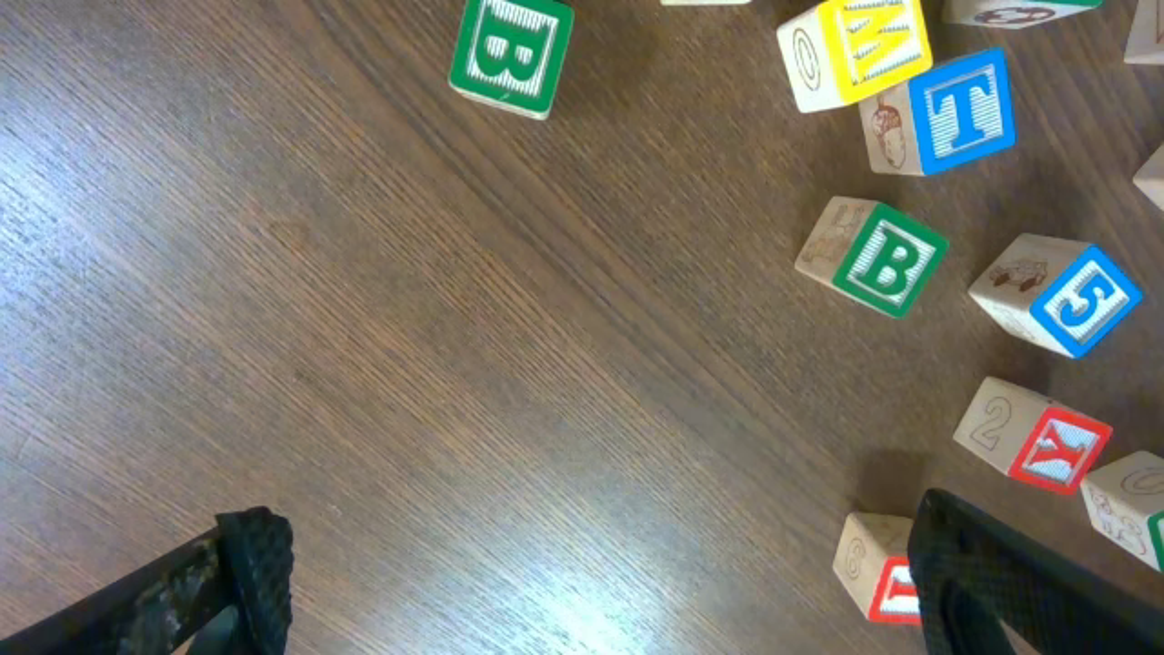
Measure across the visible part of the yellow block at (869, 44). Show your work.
Actual size ≈ 2.9 cm
Edges: (829, 54), (925, 32)
Size in the image = sqrt((925 - 829)^2 + (54 - 32)^2) = 98 px
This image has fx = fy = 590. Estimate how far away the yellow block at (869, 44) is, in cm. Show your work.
Depth = focal length * actual size / size in the image = 590 * 2.9 / 98 = 17.5 cm
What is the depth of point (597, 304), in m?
0.222
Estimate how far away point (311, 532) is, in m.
0.242
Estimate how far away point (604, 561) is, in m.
0.254
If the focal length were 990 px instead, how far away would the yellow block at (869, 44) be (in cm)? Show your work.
Depth = focal length * actual size / size in the image = 990 * 2.9 / 98 = 29.3 cm
